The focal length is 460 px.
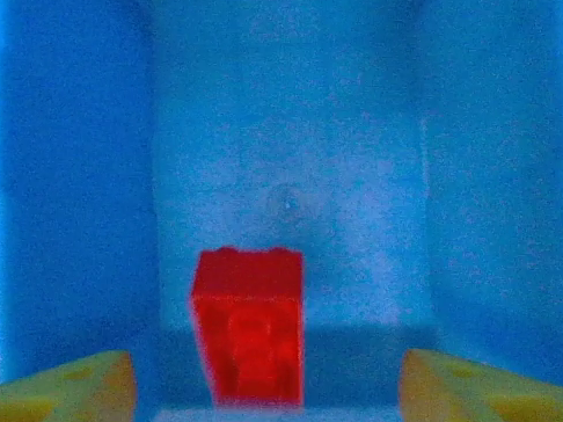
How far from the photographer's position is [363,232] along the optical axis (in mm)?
208

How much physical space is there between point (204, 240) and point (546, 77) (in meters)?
0.149

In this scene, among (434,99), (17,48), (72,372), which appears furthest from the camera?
(434,99)

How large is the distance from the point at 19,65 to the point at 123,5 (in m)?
0.087

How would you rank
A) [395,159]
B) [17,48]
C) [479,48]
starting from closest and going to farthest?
[17,48] → [479,48] → [395,159]

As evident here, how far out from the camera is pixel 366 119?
0.689 feet

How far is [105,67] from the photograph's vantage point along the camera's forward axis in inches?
6.67

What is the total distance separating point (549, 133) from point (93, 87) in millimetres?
143

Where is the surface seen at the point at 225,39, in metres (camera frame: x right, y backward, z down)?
(-0.027, -0.215, -0.082)

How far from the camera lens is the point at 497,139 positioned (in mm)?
133

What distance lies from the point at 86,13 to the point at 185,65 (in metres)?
0.063

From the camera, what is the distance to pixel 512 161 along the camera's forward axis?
125mm

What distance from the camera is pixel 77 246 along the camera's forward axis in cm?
14.2

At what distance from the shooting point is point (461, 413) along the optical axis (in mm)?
69

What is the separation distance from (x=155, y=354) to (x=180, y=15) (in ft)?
0.525

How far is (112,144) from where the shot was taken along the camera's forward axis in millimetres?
172

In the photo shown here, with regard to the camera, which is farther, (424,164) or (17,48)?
(424,164)

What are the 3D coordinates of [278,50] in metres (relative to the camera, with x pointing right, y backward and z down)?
(-0.002, -0.214, -0.076)

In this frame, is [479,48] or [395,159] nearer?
[479,48]

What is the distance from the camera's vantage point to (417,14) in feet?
0.658

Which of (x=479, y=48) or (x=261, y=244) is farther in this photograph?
(x=261, y=244)

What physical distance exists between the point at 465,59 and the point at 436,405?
12.0 centimetres

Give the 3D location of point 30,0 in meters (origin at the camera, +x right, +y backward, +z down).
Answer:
(-0.072, -0.125, -0.060)
